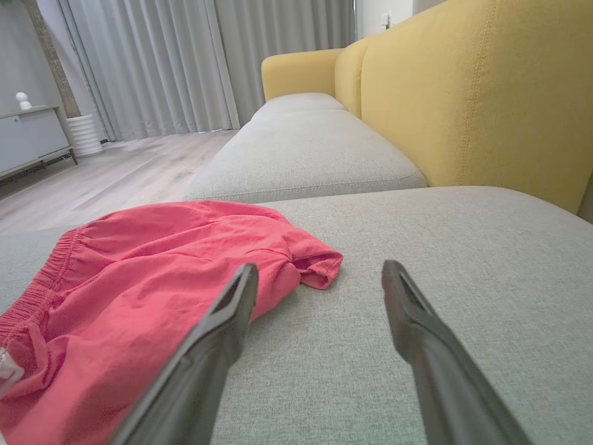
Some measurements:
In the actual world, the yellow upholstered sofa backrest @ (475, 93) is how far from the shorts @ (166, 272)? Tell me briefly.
About 0.588m apart.
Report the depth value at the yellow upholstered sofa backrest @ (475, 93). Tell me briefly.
It's about 0.543m away.
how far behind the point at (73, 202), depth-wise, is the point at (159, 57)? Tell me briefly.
1.526m farther.
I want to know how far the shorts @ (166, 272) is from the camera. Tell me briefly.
It's 0.231m away.
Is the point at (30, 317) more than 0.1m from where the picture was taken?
Yes.
